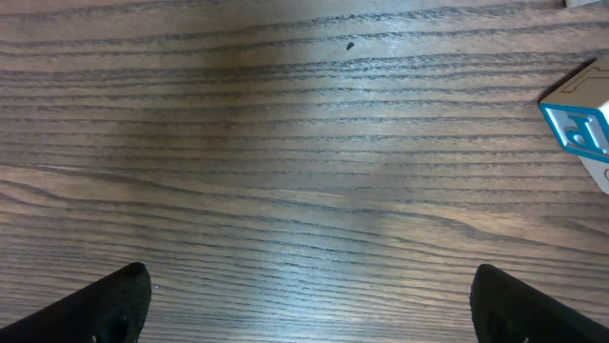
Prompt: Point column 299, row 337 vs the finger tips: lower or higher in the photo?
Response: lower

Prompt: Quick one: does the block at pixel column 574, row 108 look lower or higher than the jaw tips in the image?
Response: higher

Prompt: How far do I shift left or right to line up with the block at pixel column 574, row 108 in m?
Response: right: 0.106

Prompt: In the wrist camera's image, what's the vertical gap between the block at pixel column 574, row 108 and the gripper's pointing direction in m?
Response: up: 0.042

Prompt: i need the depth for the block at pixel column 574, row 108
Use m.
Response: 0.119

